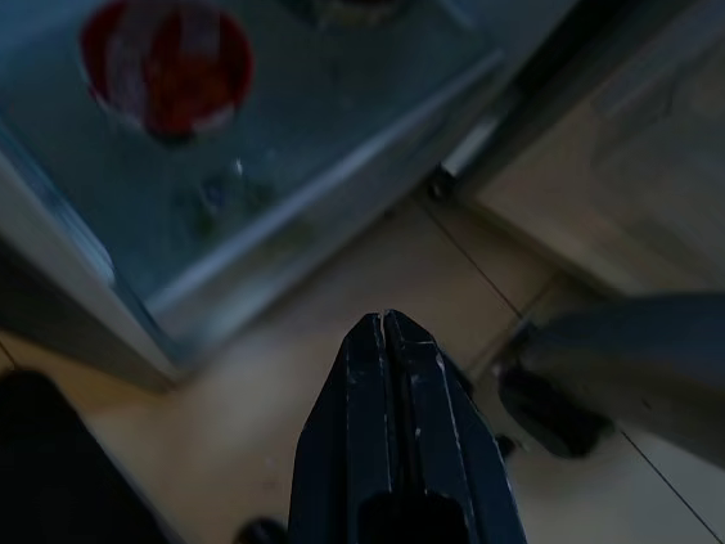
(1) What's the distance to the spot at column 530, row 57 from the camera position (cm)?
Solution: Roughly 49.7cm from the viewpoint.
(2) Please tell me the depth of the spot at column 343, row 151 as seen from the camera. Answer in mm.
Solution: About 445mm from the camera.
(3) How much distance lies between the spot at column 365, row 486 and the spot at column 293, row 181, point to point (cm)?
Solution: Straight line: 37.9cm.
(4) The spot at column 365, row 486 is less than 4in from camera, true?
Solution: yep
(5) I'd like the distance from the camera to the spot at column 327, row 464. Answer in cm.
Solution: That's 7.1cm.
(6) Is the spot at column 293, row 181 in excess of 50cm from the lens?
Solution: nope
